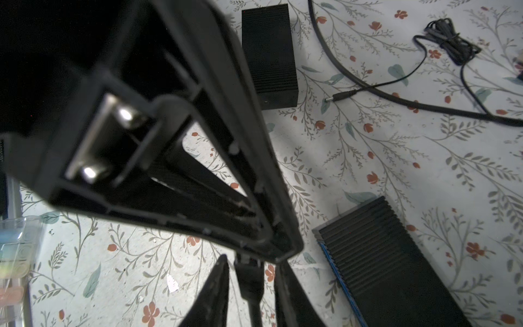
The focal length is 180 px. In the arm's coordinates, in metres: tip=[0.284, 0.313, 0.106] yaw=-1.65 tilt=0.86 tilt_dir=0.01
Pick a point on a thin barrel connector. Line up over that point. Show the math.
Thin barrel connector: pixel (340, 95)
Spot straight below the gripper: (250, 264)
Error right in the picture ≈ 0.103 m
Error up in the picture ≈ 0.161 m
Picture right, in the arm's axes = (cos(yaw), sin(yaw)) = (cos(-1.65), sin(-1.65)) = (-0.079, -0.997)
Picture up, in the arm's axes = (-sin(yaw), cos(yaw)) = (0.997, -0.079)
Move = error right × picture right + error up × picture up = 0.103 × (-0.079, -0.997) + 0.161 × (0.997, -0.079) = (0.152, -0.115) m
Goal = tip + move = (0.284, 0.313) + (0.152, -0.115) = (0.436, 0.198) m
Length of the move = √(0.152² + (-0.115)²) = 0.191 m
Lined up to begin with (within 0.02 m)? 0.191 ≥ 0.02, so no
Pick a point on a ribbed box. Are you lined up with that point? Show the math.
Ribbed box: pixel (269, 54)
Spot straight below the gripper: (250, 264)
Error right in the picture ≈ 0.018 m
Error up in the picture ≈ 0.212 m
Picture right, in the arm's axes = (cos(yaw), sin(yaw)) = (cos(-1.65), sin(-1.65)) = (-0.079, -0.997)
Picture up, in the arm's axes = (-sin(yaw), cos(yaw)) = (0.997, -0.079)
Move = error right × picture right + error up × picture up = 0.018 × (-0.079, -0.997) + 0.212 × (0.997, -0.079) = (0.210, -0.035) m
Goal = tip + move = (0.284, 0.313) + (0.210, -0.035) = (0.494, 0.278) m
Length of the move = √(0.210² + (-0.035)²) = 0.213 m
Lined up (within 0.02 m)? 0.213 ≥ 0.02, so no
